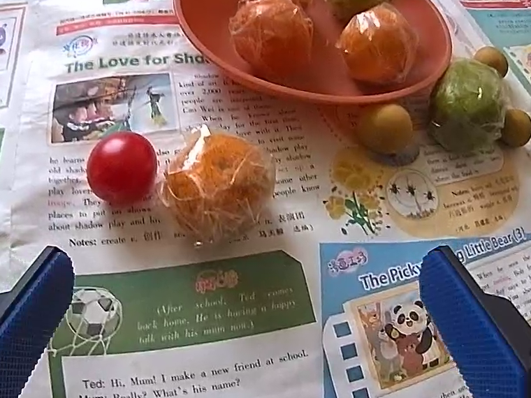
<question>As the image shows it, is the orange plate at (202, 18) left or right of the bigger wrapped green fruit at (467, 107)?</question>
<answer>left</answer>
<question>Is the gripper opening of 2.7 inches too narrow to fit around the red tomato at (123, 168)?</question>
<answer>no</answer>
<question>Which way must the bigger wrapped green fruit at (467, 107) move to reach the red tomato at (123, 168), left or right?</question>
<answer>left</answer>
<question>For the orange plate at (202, 18) to reach the red tomato at (123, 168), which vertical direction in the image does it need to move?</question>
<answer>down</answer>
